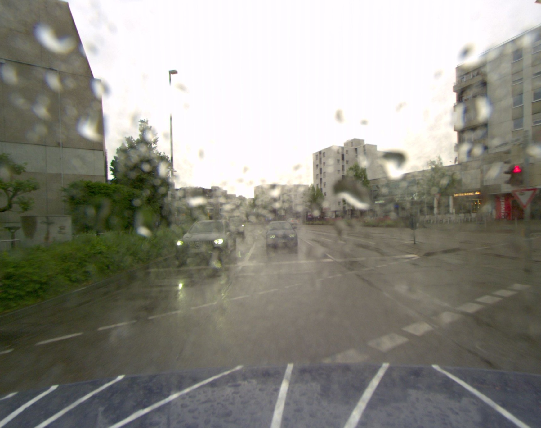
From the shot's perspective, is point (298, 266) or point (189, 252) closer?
point (298, 266)

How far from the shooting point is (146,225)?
26.3m

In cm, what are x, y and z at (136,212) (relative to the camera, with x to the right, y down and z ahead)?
(-945, -9, 2102)

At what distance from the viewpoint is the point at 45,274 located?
245 inches

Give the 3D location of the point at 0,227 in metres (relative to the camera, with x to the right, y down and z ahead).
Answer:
(-9.84, 0.53, 11.21)

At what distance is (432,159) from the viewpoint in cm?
3645

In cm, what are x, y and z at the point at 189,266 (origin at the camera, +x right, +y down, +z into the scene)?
(-300, 200, 1088)

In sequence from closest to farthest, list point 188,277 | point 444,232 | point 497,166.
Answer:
point 188,277 < point 444,232 < point 497,166

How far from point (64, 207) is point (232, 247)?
12.3 metres

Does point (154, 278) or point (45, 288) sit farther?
point (154, 278)

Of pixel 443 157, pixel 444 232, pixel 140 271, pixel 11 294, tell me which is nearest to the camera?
pixel 11 294

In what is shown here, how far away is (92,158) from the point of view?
19.4m

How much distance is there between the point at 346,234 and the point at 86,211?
57.7 feet

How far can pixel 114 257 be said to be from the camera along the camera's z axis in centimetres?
876

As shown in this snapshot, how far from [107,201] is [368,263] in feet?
49.7

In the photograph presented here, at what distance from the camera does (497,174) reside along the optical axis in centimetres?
2983

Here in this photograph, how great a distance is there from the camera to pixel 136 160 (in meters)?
31.1

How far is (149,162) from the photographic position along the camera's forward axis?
101 feet

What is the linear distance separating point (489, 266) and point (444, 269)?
4.03 ft

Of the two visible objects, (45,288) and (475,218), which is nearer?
(45,288)

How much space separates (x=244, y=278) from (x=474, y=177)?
38234mm

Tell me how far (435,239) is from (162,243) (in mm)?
15136

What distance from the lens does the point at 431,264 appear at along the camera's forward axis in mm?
8832
